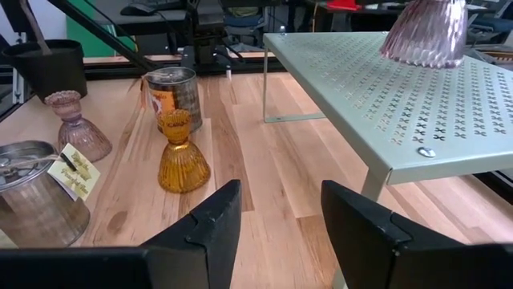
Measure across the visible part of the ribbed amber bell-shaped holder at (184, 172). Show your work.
True size: about 10.2 cm
Edges: (184, 110), (184, 192)
Size in pixels = 192 - 110 = 82 px
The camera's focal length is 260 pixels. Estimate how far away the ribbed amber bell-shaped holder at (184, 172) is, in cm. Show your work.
Depth = focal length * true size / size in pixels = 260 * 10.2 / 82 = 32.3 cm
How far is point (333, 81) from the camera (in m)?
0.242
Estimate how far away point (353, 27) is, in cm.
246.3
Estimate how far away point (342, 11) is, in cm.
216.8
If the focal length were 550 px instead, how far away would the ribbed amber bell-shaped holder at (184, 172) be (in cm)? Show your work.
Depth = focal length * true size / size in pixels = 550 * 10.2 / 82 = 68.4 cm
